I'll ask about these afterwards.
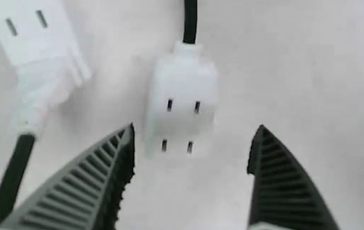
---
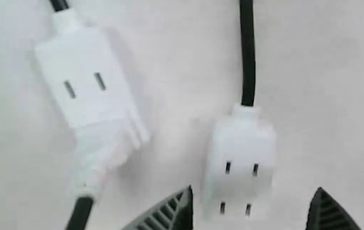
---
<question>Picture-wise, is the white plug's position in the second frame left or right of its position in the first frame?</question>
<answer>right</answer>
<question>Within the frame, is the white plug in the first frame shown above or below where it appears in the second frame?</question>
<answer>above</answer>
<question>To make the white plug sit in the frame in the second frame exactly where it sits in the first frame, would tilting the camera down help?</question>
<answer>yes</answer>
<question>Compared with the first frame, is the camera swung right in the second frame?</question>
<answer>no</answer>
